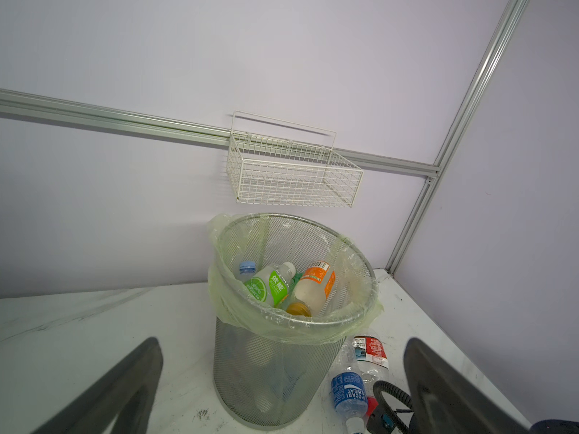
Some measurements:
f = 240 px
(1) how much behind the surface at column 11, row 280 is the surface at column 528, row 270
I need it in inches.
Solution: 3.9 inches
(2) What distance is the surface at column 169, row 405 from the camera at? I need it in inches.
Solution: 16.9 inches
(3) what depth is the surface at column 457, row 251 at
I need it in inches.
Solution: 31.0 inches
(4) How far away does the surface at column 334, row 153 sit from the point where this was shot? I need it in inches.
Solution: 25.5 inches
(5) At what distance from the camera does the surface at column 489, row 254 appear? I need it in inches.
Solution: 27.9 inches
